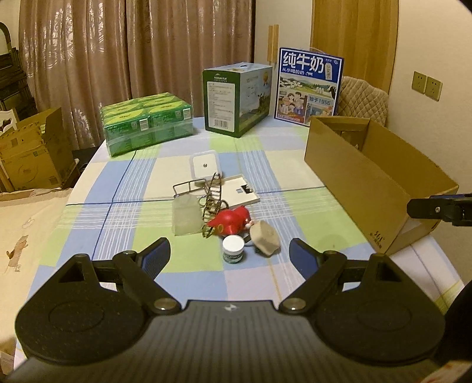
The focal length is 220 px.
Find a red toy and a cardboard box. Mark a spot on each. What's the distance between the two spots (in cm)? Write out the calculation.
Red toy: pixel (228, 222), depth ≈ 33.6 cm
Cardboard box: pixel (372, 172), depth ≈ 31.0 cm
Difference in the image plane ≈ 25.2 cm
Depth difference = 33.6 - 31.0 = 2.6 cm
Total distance = √(difference in the image plane² + depth difference²) = √(25.2² + 2.6²) = 25.3 cm
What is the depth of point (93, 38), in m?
1.049
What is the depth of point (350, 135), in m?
0.531
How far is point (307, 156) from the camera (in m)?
0.539
